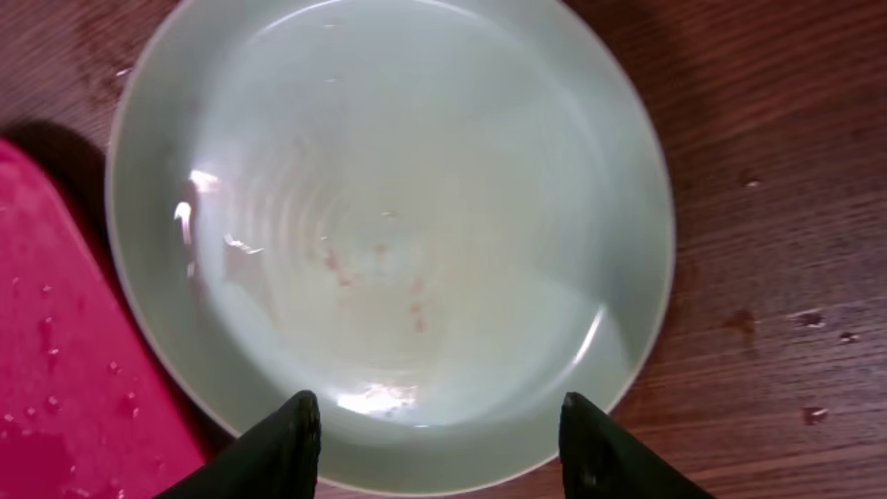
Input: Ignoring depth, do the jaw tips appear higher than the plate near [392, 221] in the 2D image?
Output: no
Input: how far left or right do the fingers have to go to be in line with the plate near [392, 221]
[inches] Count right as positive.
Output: -0.7
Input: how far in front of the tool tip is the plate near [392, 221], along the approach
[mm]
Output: 81
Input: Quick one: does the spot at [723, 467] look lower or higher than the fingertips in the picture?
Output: lower
